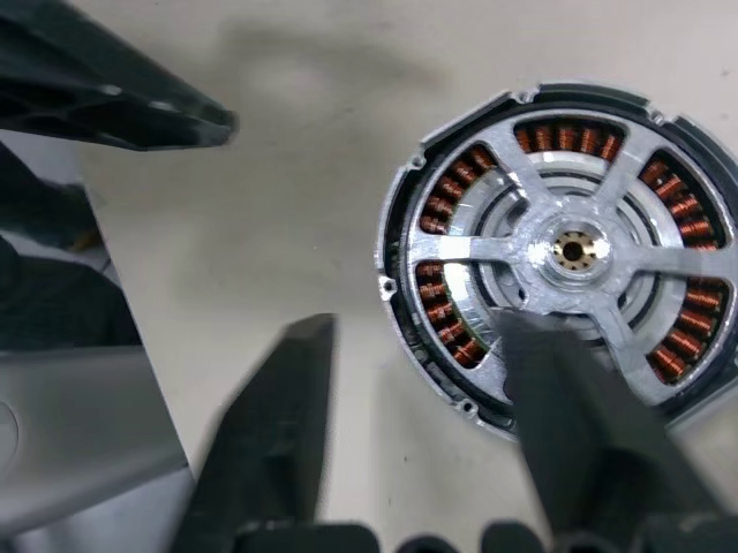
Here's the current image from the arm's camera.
Question: Please estimate how far the spot at (256,51) lies from the spot at (370,386).
A: 13.2 cm
B: 6.2 cm
Answer: A: 13.2 cm

Question: Could you tell me how far apart the spot at (531,134) and the spot at (559,37) really are?
A: 3.8 cm
B: 14.1 cm
C: 7.3 cm
Answer: C: 7.3 cm

Question: Distance from the spot at (323,267) to the spot at (457,69)?
A: 8.7 cm
B: 2.5 cm
C: 4.7 cm
Answer: A: 8.7 cm

